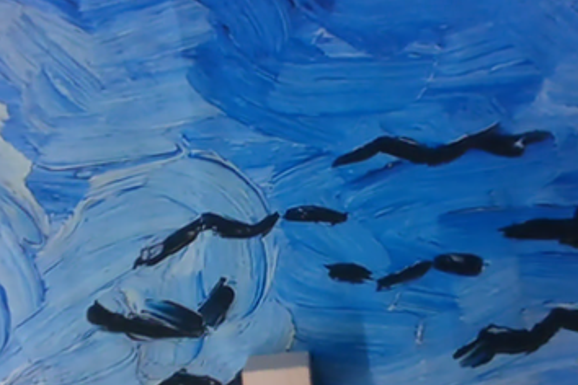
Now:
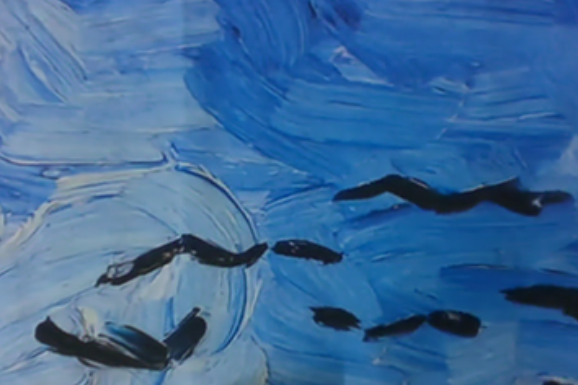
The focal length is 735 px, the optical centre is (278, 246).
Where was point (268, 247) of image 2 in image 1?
[280, 215]
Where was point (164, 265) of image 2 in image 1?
[189, 243]
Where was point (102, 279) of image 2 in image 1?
[137, 262]
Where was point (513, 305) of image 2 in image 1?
[511, 241]
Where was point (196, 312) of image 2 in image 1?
[223, 281]
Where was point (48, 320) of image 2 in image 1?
[96, 303]
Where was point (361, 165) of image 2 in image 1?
[353, 131]
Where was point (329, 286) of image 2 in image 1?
[338, 244]
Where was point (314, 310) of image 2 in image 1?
[328, 268]
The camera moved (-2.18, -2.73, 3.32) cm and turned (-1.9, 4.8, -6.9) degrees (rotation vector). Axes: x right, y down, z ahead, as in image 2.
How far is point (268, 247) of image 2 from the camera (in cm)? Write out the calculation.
Same point in image 1: (280, 215)
Lens distortion: small
Without the rotation = (280, 215) rotated by (1.9, -4.8, 6.9) degrees = (224, 187)
Shift in y = 187 - 247 = -60 px
Pixels from centre = 187 - 246 = -59 px
Depth = (focal length * move down - pixels from centre * move ahead) / shift = (735 * (-2.73) - (-59) * 3.32) / (-60) = (-2006.55 - (-195.88)) / (-60) = -1810.67 / (-60) = 30.2 cm
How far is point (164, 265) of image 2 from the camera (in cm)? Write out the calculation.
Same point in image 1: (189, 243)
Lens distortion: small
Without the rotation = (189, 243) rotated by (1.9, -4.8, 6.9) degrees = (128, 204)
Shift in y = 204 - 265 = -61 px
Pixels from centre = 204 - 246 = -42 px
Depth = (focal length * move down - pixels from centre * move ahead) / shift = (735 * (-2.73) - (-42) * 3.32) / (-61) = (-2006.55 - (-139.44)) / (-61) = -1867.11 / (-61) = 30.6 cm
